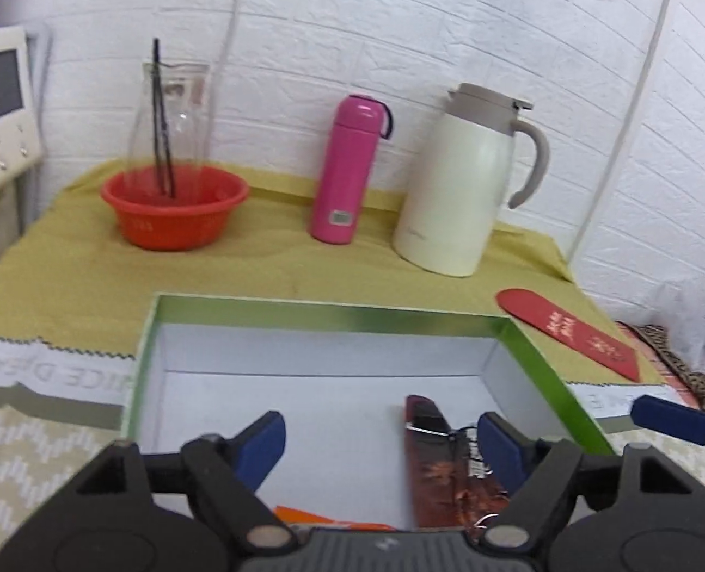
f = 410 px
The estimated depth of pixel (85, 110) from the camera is 0.460 m.
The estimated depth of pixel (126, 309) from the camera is 0.328 m.
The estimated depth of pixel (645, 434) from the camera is 0.326 m.
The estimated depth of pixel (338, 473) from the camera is 0.238 m.
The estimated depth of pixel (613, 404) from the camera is 0.361 m.
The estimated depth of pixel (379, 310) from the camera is 0.291 m.
